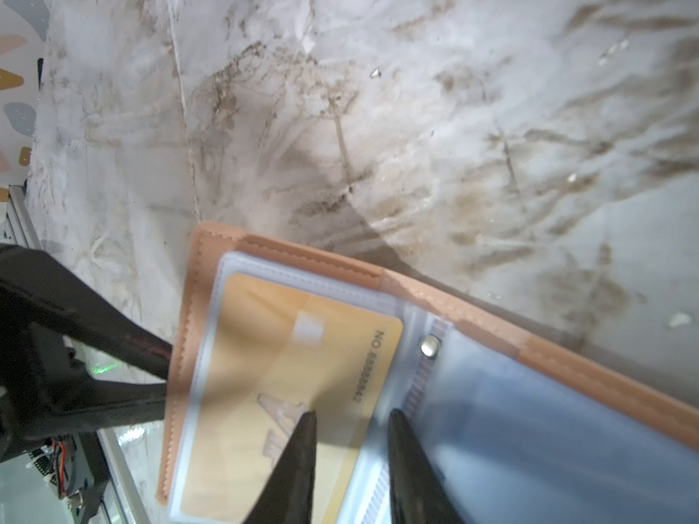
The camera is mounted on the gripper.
How far would I have to move to get from the surface at (x=270, y=31) to the metal rivet at pixel (x=428, y=347) in a straight line? In inches, please. Tell me briefly.
About 5.5 inches, straight-line.

How far would I have to move to get from the gold credit card at pixel (x=267, y=363) to the surface at (x=580, y=58) in a straight line? In inches, please. Tell me briefly.
About 4.4 inches, straight-line.

How far would I have to move to get from the surface at (x=152, y=99) to the surface at (x=238, y=68) in a straight line? In inches, please. Tell me briefly.
About 3.5 inches, straight-line.

How far would I have to move to get from the surface at (x=243, y=180) to the surface at (x=583, y=102) in a straight line? In inches, please. Tell me briefly.
About 5.1 inches, straight-line.

